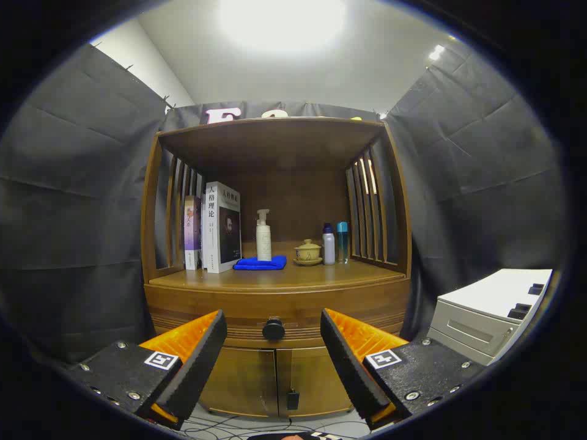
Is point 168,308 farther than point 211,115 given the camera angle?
No

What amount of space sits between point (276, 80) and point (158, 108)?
4.303 feet

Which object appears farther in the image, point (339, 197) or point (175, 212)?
point (339, 197)

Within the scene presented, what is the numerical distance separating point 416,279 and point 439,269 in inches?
7.25

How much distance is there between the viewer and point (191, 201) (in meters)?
0.515

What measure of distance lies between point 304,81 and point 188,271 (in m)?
2.304

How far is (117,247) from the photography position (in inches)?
26.85

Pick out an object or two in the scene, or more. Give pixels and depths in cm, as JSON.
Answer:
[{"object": "small lidded tea bowl", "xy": [308, 252], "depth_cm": 56.6}, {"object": "brown wooden cabinet", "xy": [276, 293], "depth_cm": 32.4}, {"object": "white pump bottle", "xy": [263, 235], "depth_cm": 58.5}, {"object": "countertop", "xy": [303, 276], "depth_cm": 42.7}, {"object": "round dark knob", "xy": [273, 329], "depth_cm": 27.7}, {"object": "folded blue cloth", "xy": [260, 263], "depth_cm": 52.0}]

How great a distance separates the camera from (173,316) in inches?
11.77

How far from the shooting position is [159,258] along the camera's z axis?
34.11 inches

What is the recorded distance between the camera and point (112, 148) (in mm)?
684

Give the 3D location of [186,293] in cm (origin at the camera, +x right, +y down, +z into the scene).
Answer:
(-19.7, 15.7, 31.0)

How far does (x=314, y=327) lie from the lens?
1.043ft

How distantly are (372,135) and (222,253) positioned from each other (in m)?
0.525

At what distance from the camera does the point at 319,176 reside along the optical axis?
2.387 ft

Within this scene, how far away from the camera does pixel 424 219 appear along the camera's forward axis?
3.441 feet

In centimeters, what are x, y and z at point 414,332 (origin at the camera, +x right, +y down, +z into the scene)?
(79.2, 78.4, 88.0)

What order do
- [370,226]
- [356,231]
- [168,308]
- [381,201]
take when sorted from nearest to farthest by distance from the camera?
[168,308] < [381,201] < [370,226] < [356,231]
